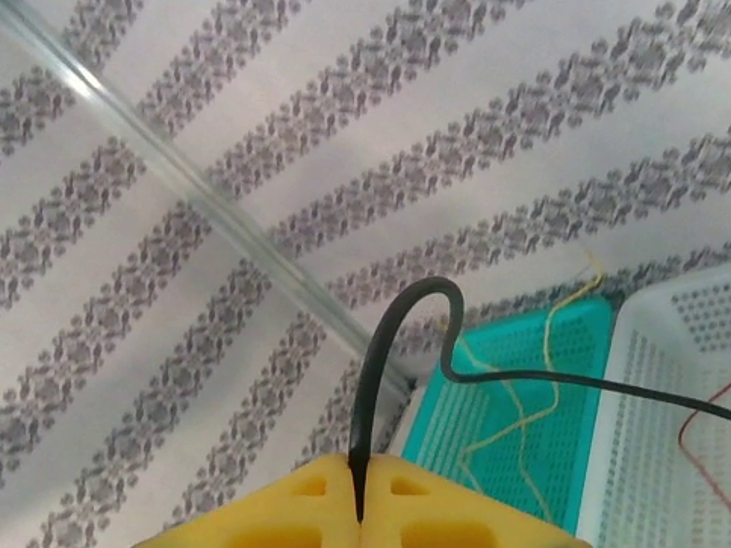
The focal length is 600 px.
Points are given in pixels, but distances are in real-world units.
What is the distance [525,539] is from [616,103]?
589mm

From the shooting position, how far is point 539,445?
754 millimetres

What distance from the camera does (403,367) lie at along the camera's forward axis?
1.094 m

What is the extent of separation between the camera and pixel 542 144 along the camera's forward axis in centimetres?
64.3

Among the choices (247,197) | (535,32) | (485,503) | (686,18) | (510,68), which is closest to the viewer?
(485,503)

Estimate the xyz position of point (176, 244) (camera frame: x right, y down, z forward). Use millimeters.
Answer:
(-288, -45, 897)

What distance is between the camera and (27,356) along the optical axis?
0.736 metres

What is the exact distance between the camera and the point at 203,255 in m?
0.922

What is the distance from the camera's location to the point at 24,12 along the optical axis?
803 mm

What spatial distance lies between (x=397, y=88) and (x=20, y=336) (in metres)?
0.555

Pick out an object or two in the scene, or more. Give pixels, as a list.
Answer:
- black cable [365, 395]

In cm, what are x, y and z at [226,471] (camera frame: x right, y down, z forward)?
(-20.5, 29.0, 87.2)

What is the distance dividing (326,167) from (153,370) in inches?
14.72

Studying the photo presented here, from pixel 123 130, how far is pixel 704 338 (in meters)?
0.812

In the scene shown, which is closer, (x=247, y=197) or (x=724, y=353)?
(x=724, y=353)

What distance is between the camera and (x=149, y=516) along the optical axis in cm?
78.9

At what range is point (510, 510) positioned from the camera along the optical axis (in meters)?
0.075

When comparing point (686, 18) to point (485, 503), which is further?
point (686, 18)
